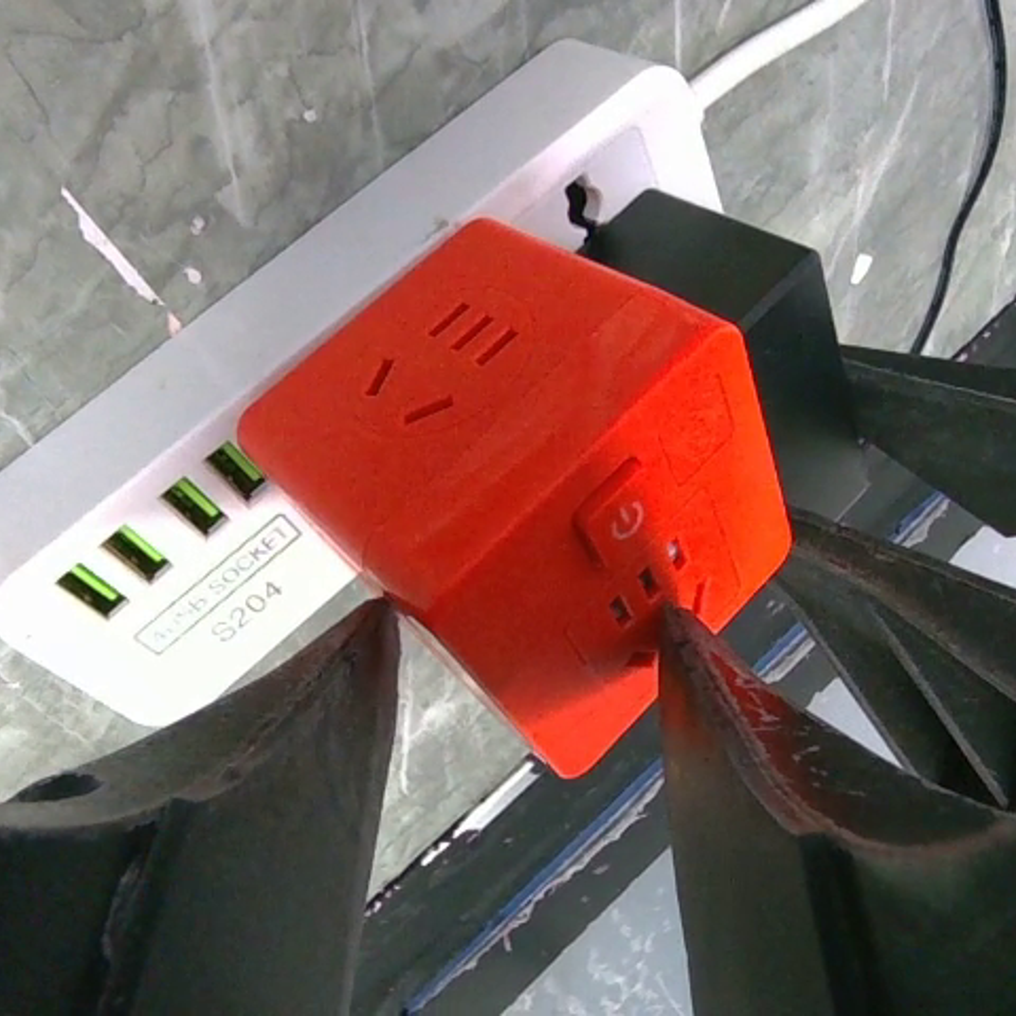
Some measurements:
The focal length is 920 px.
Going to the white power strip at (147, 604) after the red cube adapter at (509, 439), would the gripper head left or right?
left

Does nudging the white power strip at (147, 604) on its right side, as the camera sees it, move it farther or closer, relative to the red cube adapter at (509, 439)?
farther

Compared with the red cube adapter at (509, 439), does the white power strip at (147, 604) have more room between it and the photo's top edge?
yes

If you slide a card upward over the picture from the bottom, which of the white power strip at (147, 604) or the red cube adapter at (509, 439) disappears sooner?
the white power strip

